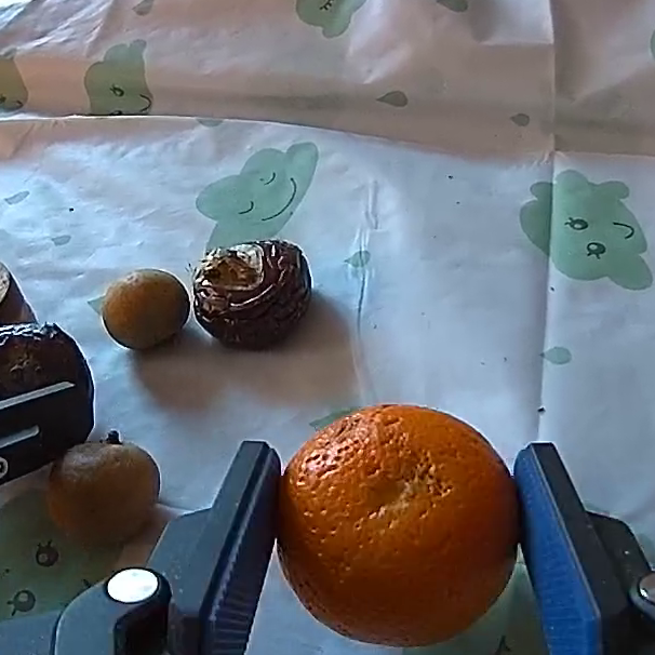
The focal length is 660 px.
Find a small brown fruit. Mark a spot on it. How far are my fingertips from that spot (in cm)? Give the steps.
Where the fingertips would meet: pixel (398, 469), depth: about 12.9 cm
Small brown fruit: pixel (147, 305), depth: about 18.9 cm
Ahead = object depth - fingertip depth = 18.9 - 12.9 = 6.0 cm
Right of the fingertips: about -7.4 cm
Down from the fingertips: about -3.1 cm
Distance = sqrt(ahead^2 + right^2 + down^2) = sqrt(6.0^2 + (-7.4)^2 + (-3.1)^2) = 10.0 cm
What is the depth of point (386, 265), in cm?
21.4
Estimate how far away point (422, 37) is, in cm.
27.7
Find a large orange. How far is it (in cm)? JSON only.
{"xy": [399, 505], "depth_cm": 10.3}
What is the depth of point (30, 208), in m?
0.264
